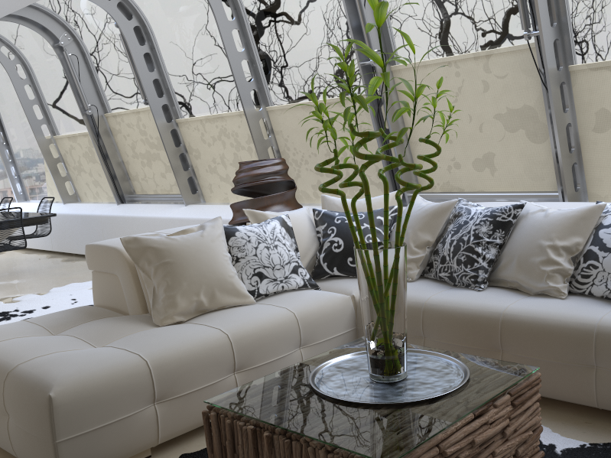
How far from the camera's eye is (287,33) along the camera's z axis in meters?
6.29

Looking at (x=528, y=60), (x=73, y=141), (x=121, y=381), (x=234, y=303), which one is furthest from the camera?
(x=73, y=141)

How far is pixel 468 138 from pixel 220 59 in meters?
2.90

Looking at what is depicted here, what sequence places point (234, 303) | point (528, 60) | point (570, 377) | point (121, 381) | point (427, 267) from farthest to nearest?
point (528, 60)
point (427, 267)
point (234, 303)
point (570, 377)
point (121, 381)

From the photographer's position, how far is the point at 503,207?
148 inches

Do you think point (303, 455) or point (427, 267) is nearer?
point (303, 455)

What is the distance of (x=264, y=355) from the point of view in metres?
3.42

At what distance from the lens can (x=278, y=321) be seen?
11.6ft

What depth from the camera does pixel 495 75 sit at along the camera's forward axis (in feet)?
16.5

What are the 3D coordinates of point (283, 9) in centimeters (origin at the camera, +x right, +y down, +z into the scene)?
(-20, -199, 620)

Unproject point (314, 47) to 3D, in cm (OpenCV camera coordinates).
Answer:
(8, -164, 615)

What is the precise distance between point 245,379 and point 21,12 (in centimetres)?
652

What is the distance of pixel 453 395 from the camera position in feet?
7.82

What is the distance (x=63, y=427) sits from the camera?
2668 millimetres

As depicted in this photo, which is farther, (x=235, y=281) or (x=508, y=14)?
(x=508, y=14)

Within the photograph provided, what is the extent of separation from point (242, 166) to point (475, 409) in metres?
3.99

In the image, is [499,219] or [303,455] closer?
[303,455]

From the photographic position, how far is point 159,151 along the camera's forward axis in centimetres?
837

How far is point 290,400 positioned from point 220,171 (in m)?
5.51

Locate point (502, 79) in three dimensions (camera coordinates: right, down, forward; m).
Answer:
(1.46, -1.11, 5.01)

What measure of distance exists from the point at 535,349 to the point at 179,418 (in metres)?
1.68

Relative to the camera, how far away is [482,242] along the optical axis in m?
3.73

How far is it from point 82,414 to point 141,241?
1.17 metres
